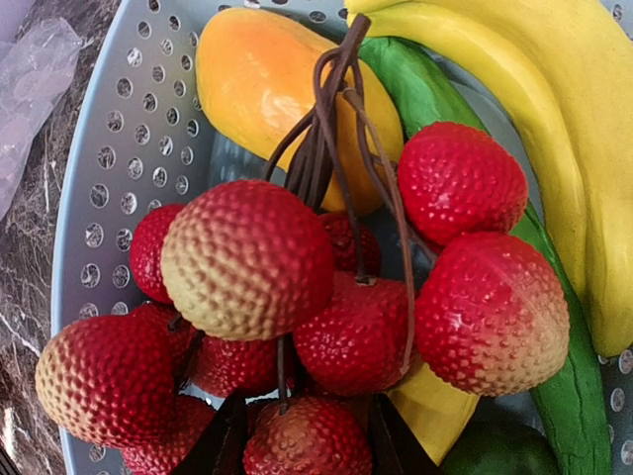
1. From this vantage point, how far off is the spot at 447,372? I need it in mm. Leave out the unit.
59
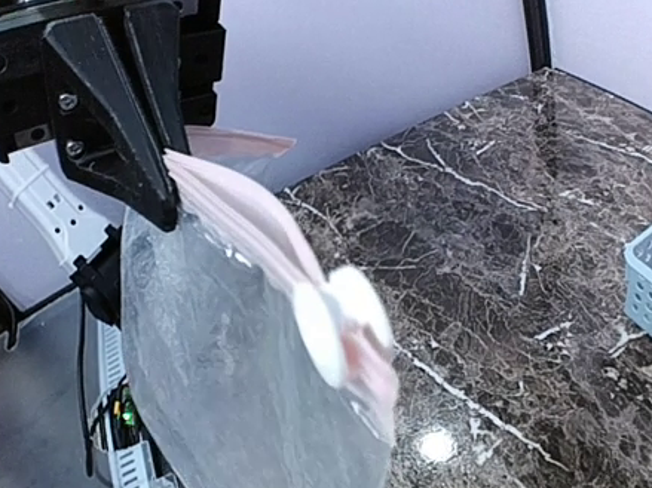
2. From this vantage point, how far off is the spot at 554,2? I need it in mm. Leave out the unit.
741
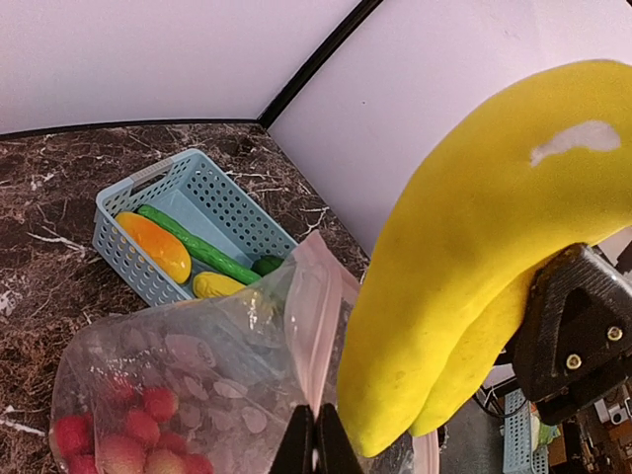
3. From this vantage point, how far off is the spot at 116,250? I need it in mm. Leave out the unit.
346
